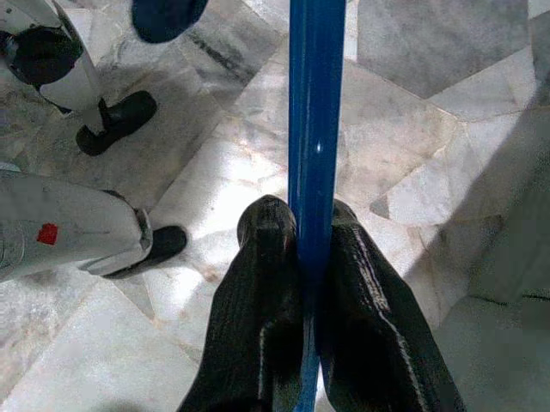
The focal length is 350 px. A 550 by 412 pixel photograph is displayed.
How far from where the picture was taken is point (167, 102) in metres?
0.76

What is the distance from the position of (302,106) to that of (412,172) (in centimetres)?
80.2

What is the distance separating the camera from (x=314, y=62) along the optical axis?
2.48 inches

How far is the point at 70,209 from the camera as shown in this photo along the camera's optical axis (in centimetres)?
29.0

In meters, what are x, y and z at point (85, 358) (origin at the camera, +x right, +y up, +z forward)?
(-0.386, -0.314, 0.697)

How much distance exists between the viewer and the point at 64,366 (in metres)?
0.69

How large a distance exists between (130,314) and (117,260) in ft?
1.11

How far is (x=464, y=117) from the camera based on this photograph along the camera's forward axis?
829 millimetres

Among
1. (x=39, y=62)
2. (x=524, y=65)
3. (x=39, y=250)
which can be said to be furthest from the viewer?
(x=524, y=65)

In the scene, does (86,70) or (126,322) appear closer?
(86,70)

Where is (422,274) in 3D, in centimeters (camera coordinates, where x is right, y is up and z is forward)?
(32.9, -16.1, 78.3)

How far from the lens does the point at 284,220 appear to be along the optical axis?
0.259ft

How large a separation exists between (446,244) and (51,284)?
855 millimetres

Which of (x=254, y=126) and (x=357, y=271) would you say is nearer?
(x=357, y=271)

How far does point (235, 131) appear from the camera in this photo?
769 millimetres

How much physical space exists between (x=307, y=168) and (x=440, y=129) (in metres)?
0.86

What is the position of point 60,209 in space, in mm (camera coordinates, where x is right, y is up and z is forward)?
(-174, -5, 278)

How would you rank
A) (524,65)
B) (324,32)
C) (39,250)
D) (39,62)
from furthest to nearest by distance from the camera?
(524,65) > (39,62) > (39,250) > (324,32)

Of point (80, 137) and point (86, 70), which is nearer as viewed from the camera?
point (86, 70)

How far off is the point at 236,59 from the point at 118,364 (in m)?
0.70

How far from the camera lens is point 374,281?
6.4 centimetres

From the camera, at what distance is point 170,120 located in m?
0.76

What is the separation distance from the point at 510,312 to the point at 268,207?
0.62 meters
